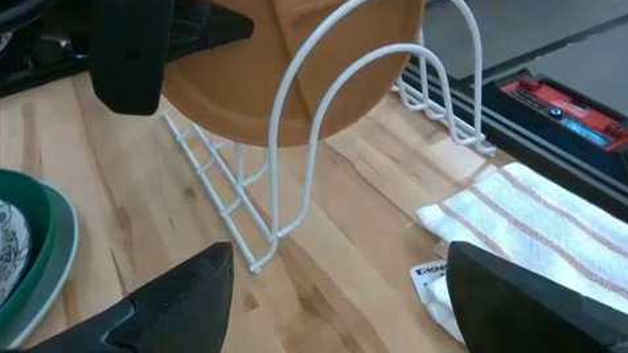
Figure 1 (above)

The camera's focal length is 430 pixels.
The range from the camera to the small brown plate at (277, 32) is 292 millimetres.
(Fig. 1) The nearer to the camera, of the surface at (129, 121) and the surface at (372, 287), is the surface at (372, 287).
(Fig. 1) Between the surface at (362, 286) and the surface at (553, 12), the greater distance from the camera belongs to the surface at (553, 12).
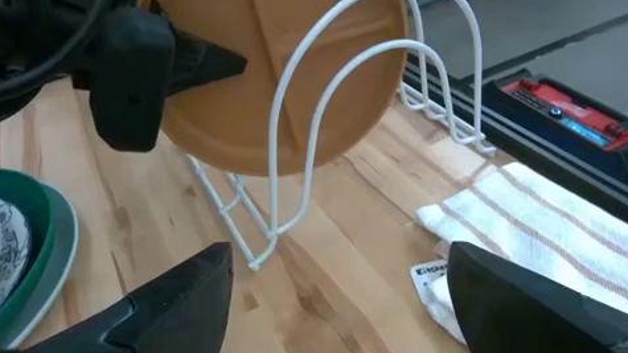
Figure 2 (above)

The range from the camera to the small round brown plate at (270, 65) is 301 millimetres.
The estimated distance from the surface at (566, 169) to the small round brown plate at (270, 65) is 259 millimetres.
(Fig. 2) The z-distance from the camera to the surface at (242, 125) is 319 millimetres.
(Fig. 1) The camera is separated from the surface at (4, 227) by 354 millimetres.
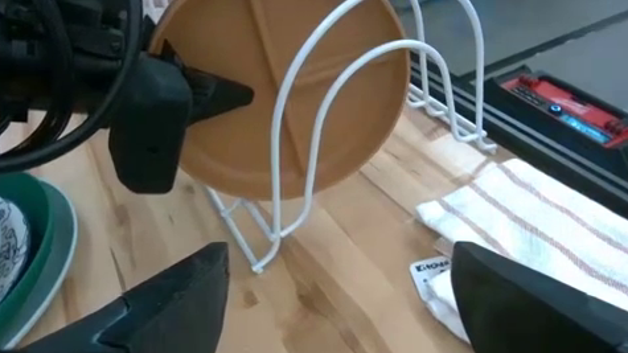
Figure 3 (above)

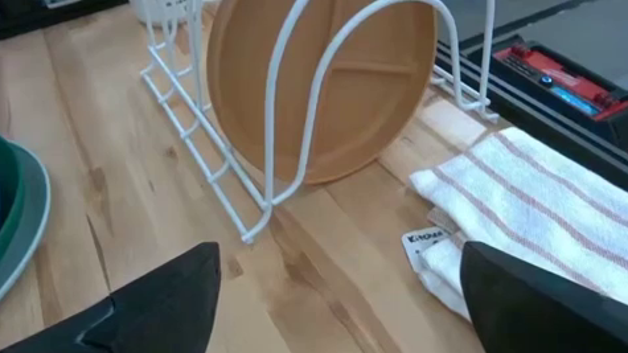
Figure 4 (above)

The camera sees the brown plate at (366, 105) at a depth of 346 millimetres.
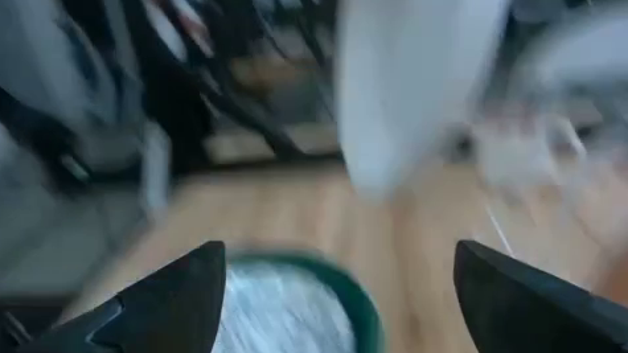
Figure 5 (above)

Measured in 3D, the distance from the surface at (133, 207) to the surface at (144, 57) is 266 millimetres.
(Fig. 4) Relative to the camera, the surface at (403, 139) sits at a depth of 387 millimetres.
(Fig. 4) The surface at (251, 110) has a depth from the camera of 308 millimetres.
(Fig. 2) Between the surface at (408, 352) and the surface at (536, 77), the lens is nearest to the surface at (408, 352).
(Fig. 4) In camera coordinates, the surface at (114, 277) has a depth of 306 millimetres.
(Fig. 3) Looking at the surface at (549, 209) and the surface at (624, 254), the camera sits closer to the surface at (624, 254).
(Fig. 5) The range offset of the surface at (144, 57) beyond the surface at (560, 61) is 265 millimetres.
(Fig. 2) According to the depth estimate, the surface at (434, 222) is 339 millimetres from the camera.
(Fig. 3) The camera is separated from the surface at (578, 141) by 1117 millimetres.
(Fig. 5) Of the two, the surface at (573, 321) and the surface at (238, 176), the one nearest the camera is the surface at (573, 321).
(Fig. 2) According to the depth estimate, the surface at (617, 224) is 304 millimetres from the camera.
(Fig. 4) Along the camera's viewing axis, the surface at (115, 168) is 389 millimetres out.
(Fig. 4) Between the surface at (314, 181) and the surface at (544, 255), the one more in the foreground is the surface at (544, 255).
